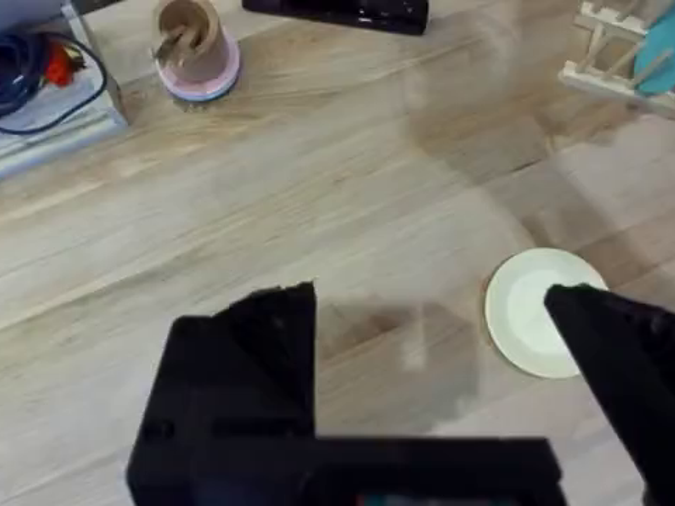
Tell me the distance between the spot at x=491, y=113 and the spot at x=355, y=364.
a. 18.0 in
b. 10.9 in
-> b
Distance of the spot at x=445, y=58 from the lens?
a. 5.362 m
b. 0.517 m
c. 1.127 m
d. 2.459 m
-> b
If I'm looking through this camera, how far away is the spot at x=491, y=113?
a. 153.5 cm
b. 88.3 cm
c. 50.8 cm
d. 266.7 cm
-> c
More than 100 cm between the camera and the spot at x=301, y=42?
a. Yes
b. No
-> b
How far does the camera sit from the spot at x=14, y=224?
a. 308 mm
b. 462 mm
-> b
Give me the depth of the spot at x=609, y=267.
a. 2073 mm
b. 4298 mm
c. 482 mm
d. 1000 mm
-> c
